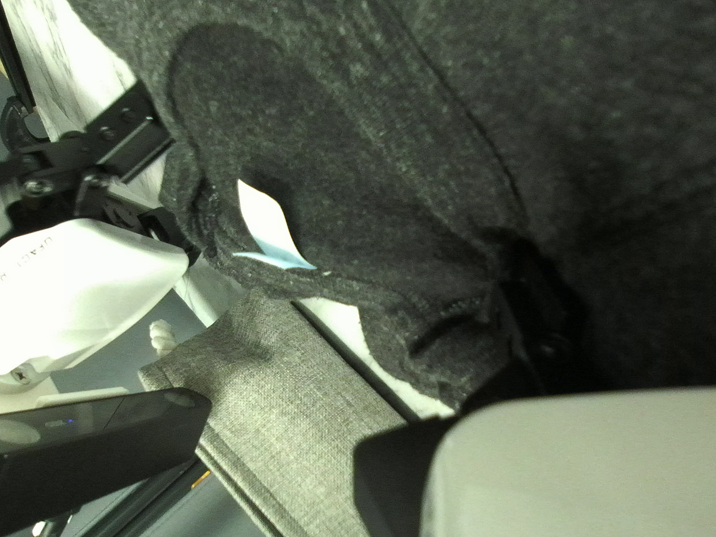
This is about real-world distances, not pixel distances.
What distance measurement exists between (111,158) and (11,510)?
0.458ft

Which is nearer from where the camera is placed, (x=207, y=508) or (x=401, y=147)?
(x=401, y=147)

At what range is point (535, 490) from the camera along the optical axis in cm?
6.4

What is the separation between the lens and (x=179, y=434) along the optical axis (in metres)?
0.311

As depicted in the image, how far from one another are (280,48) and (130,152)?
0.407ft

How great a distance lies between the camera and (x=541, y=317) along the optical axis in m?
0.124

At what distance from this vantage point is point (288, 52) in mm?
126

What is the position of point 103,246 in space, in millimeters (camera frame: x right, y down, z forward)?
(-112, -10, 236)

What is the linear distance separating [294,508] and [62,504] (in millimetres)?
158

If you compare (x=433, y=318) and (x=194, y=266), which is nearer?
(x=433, y=318)

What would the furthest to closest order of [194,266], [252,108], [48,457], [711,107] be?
[194,266] → [48,457] → [252,108] → [711,107]

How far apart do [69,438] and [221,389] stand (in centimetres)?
14.7

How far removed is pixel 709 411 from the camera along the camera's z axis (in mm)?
73

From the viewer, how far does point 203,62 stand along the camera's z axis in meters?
0.143

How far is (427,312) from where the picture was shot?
0.155m

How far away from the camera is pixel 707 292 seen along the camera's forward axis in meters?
0.095

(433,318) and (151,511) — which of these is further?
(151,511)

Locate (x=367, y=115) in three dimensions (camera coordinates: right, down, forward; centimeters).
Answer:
(0.2, -3.4, 12.1)

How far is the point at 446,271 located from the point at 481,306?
1.7 centimetres

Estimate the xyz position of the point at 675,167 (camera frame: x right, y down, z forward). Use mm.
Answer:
(54, -17, 92)

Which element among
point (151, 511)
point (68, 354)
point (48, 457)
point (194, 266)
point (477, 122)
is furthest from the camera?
point (151, 511)

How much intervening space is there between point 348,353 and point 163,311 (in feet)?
1.315

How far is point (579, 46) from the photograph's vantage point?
0.094 metres
